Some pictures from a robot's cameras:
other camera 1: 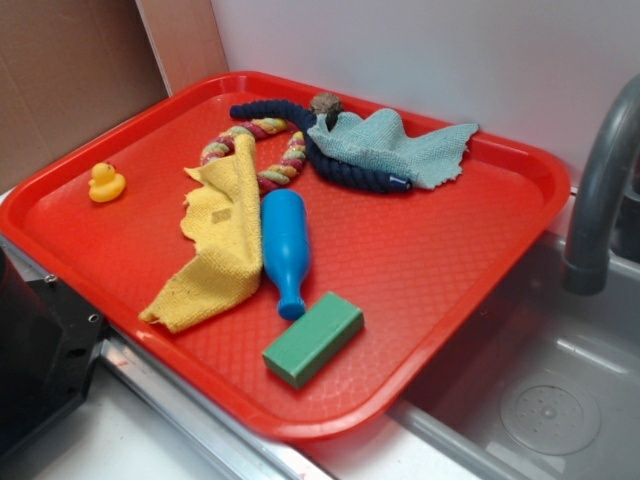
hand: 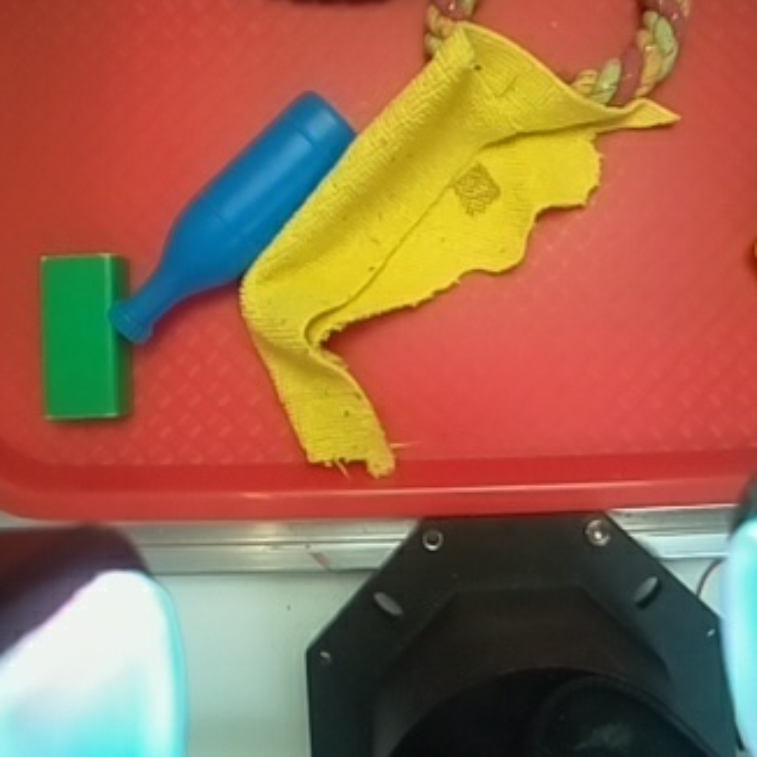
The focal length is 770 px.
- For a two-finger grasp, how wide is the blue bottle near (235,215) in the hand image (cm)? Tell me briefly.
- Maybe 3 cm.
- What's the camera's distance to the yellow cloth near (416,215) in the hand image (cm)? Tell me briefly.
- Depth: 28 cm.
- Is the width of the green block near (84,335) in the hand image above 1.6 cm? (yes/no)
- Yes
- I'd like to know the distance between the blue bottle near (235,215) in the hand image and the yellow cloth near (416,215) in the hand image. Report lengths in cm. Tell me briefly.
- ~6 cm
